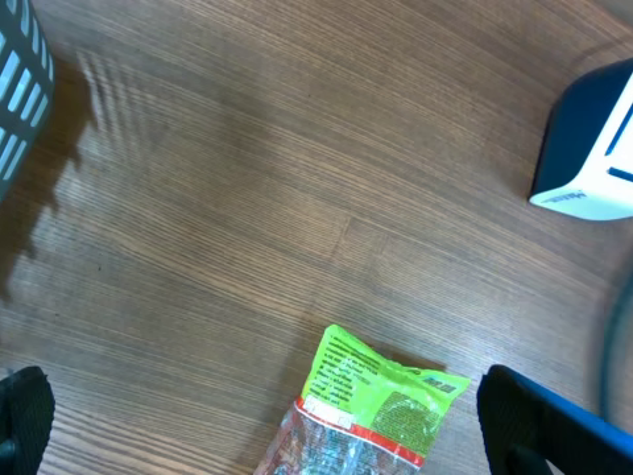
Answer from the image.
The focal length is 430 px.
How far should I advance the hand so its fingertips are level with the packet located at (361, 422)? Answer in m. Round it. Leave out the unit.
0.17
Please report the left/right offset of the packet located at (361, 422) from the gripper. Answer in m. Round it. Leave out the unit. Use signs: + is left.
-0.07
